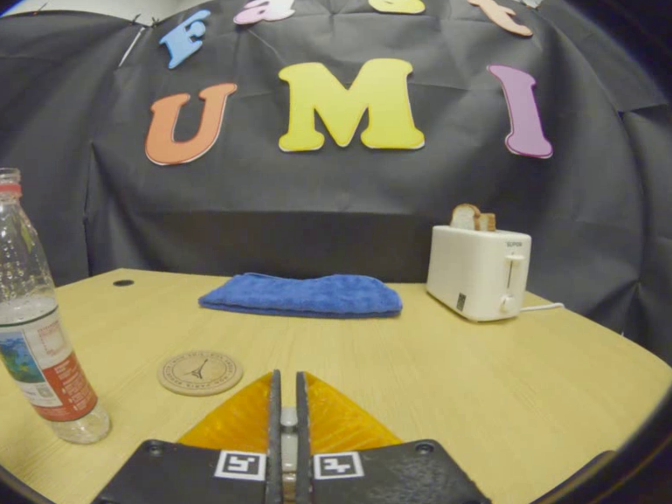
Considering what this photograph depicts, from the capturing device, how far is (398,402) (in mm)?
232

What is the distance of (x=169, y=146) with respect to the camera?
704 mm

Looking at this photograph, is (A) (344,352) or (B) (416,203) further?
(B) (416,203)

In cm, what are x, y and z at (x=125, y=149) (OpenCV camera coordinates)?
(-70.2, -41.2, 69.5)

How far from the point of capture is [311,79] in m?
0.65

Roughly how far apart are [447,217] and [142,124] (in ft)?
3.37

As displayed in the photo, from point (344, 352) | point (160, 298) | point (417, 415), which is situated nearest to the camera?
point (417, 415)

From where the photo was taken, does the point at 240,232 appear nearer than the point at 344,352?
No

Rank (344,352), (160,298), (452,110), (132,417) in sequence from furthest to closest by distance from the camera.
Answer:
(452,110)
(160,298)
(344,352)
(132,417)

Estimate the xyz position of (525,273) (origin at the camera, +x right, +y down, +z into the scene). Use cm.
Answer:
(34.4, 4.1, 41.7)

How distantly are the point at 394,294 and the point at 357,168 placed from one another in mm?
364

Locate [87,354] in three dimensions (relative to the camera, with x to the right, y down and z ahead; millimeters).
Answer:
(-309, 151, 226)

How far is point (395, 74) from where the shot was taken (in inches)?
24.10

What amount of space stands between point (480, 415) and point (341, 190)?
1.963 feet

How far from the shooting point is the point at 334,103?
0.66 metres

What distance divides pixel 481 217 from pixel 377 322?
311mm

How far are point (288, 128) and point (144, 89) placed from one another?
0.67 metres

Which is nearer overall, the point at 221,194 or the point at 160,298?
the point at 160,298

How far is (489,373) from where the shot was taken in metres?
0.27

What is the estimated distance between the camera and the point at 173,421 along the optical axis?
16.4cm

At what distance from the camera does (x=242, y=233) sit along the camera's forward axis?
2.286 ft

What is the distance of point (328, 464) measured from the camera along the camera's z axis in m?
0.06

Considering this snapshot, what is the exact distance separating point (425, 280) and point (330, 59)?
0.75 meters
